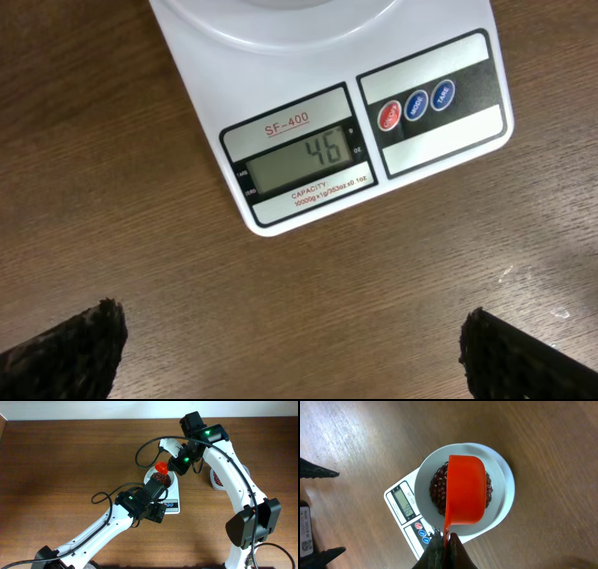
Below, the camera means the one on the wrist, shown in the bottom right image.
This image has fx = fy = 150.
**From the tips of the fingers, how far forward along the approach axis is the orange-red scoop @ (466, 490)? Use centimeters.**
1.7 centimeters

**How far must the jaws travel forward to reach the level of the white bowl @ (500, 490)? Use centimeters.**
10.5 centimeters

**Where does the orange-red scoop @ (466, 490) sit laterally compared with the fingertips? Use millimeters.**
right by 12 millimeters

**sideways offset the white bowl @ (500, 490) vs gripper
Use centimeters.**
right by 6.8 centimeters

